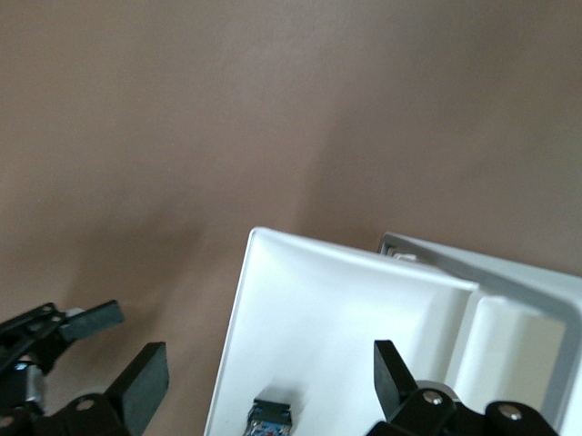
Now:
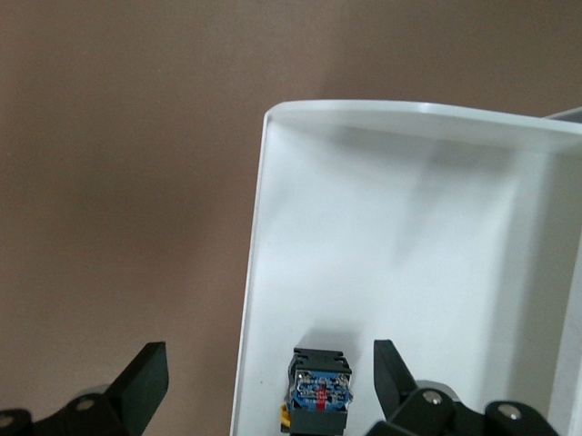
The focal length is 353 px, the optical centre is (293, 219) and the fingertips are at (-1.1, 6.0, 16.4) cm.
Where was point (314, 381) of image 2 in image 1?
[264, 429]
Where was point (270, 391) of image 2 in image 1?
[232, 429]
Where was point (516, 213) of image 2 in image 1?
[431, 313]
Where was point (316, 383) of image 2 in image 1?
[265, 431]
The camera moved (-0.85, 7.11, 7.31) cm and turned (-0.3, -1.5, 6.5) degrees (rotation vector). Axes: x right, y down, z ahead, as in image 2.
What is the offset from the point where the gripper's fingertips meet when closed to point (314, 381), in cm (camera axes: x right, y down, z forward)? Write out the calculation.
Match in image 1: (264, 429)
Lens distortion: small
With the camera's turn undone = (264, 429) rotated by (0.3, 1.5, -6.5) degrees = (297, 428)
Disparity in y = 428 - 381 = 47 px
Pixels from centre = 428 - 219 = 209 px
Depth = (focal length × move down - pixels from centre × move ahead) / disparity = (353 × 7.11 - 209 × 7.31) / 47 = (2509.83 - 1527.79) / 47 = 982.04 / 47 = 20.9 cm
Right of the camera = (x - centre x) × depth / focal length = (314 - 293) × 20.9 / 353 = 1.2 cm
Down from the camera = (y - centre y) × depth / focal length = (381 - 219) × 20.9 / 353 = 9.6 cm
Offset = (right, down, depth) - fingertips = (1.2, 9.6, 20.9) - (-1.1, 6.0, 16.4) = (2.3, 3.6, 4.5) cm
Between the fingers? no
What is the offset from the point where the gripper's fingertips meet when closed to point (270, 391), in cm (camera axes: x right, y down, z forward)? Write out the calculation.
Match in image 1: (232, 429)
Lens distortion: small
With the camera's turn undone = (232, 429) rotated by (0.3, 1.5, -6.5) degrees = (265, 431)
Disparity in y = 431 - 391 = 40 px
Pixels from centre = 431 - 219 = 212 px
Depth = (focal length × move down - pixels from centre × move ahead) / disparity = (353 × 7.11 - 212 × 7.31) / 40 = (2509.83 - 1549.72) / 40 = 960.11 / 40 = 24.0 cm
Right of the camera = (x - centre x) × depth / focal length = (270 - 293) × 24.0 / 353 = -1.6 cm
Down from the camera = (y - centre y) × depth / focal length = (391 - 219) × 24.0 / 353 = 11.7 cm
Offset = (right, down, depth) - fingertips = (-1.6, 11.7, 24.0) - (-1.1, 6.0, 16.4) = (-0.5, 5.7, 7.6) cm
Between the fingers? no
